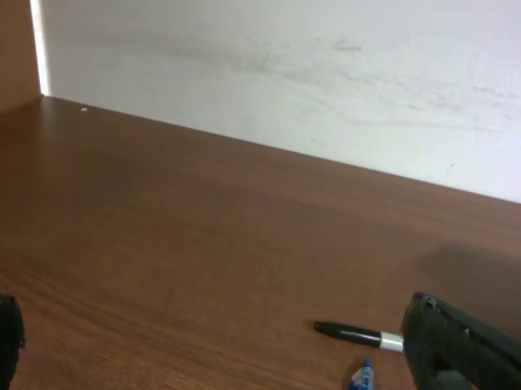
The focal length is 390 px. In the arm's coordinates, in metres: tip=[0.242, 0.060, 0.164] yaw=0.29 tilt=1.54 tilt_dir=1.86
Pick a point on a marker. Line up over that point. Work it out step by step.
Marker: pixel (370, 337)
Spot straight below the gripper: below the picture
Gap right in the picture ≈ 0.141 m
Gap up in the picture ≈ 0.143 m
Picture right, in the arm's axes = (cos(yaw), sin(yaw)) = (cos(0.29), sin(0.29)) = (0.958, 0.286)
Picture up, in the arm's axes = (-sin(yaw), cos(yaw)) = (-0.286, 0.958)
Move = gap right × picture right + gap up × picture up = 0.141 × (0.958, 0.286) + 0.143 × (-0.286, 0.958) = (0.094, 0.177) m
Target = tip + move = (0.242, 0.060) + (0.094, 0.177) = (0.336, 0.237) m
Distance to move = √(0.094² + 0.177²) = 0.200 m
Already lined up (within 0.02 m)? 0.200 ≥ 0.02, so no
